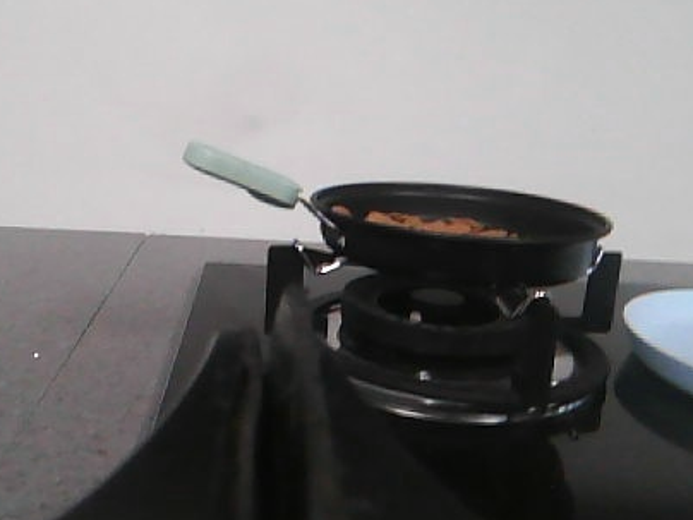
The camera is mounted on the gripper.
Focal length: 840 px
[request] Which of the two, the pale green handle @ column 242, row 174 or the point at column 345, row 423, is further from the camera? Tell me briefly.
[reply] The pale green handle @ column 242, row 174 is further away.
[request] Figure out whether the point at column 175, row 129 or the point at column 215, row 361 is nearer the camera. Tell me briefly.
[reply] The point at column 215, row 361 is closer.
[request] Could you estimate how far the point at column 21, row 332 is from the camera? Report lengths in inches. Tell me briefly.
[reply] Somewhere near 19.8 inches.
